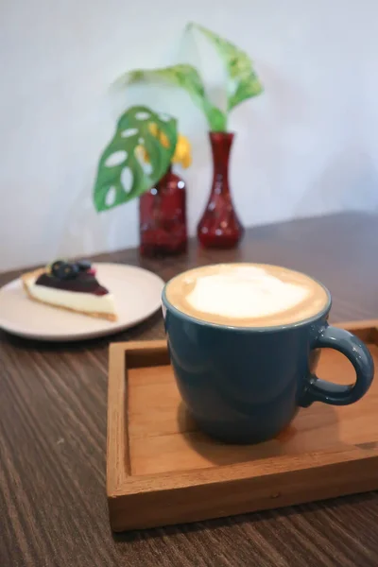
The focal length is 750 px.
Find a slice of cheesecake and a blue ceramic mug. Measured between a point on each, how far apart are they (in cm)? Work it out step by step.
Slice of cheesecake: pixel (71, 289), depth ≈ 66.3 cm
Blue ceramic mug: pixel (257, 370), depth ≈ 44.9 cm
Offset across the image ≈ 15.2 cm
Depth offset = 66.3 - 44.9 = 21.4 cm
Straight-line distance = √(offset across the image² + depth offset²) = √(15.2² + 21.4²) = 26.2 cm
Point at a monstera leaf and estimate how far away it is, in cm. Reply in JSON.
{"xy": [128, 160], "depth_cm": 74.3}
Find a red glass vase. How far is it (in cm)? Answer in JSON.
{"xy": [220, 200], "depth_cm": 82.3}
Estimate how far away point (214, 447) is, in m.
0.47
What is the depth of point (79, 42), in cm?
76.4
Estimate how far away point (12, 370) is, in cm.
56.7
